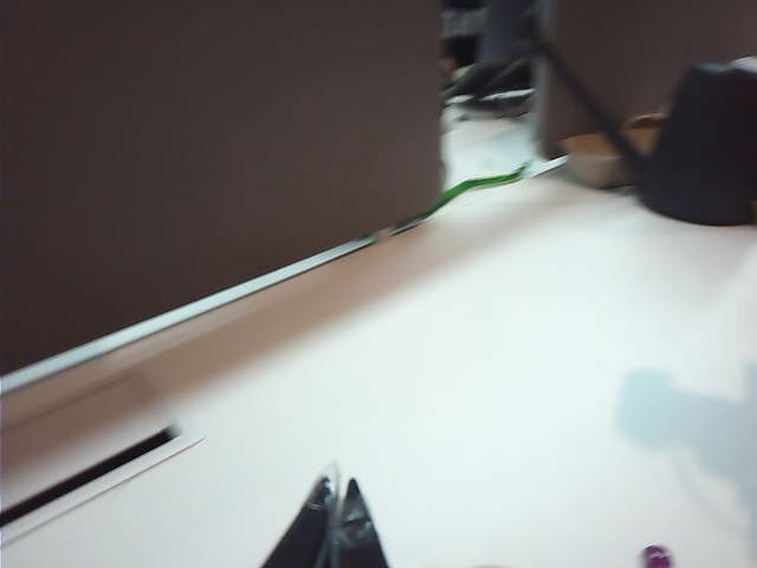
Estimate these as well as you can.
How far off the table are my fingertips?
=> 8 in.
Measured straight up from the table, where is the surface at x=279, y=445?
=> 0 in.
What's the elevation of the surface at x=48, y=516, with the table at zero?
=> 0 in.
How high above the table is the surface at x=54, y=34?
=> 10 in.
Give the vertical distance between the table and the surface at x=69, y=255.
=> 4 in.
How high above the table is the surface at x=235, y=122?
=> 7 in.
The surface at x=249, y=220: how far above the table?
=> 3 in.
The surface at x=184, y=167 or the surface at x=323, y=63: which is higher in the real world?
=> The surface at x=323, y=63.
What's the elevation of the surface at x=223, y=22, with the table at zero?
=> 10 in.
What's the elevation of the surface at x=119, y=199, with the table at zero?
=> 5 in.
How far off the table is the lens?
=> 11 in.
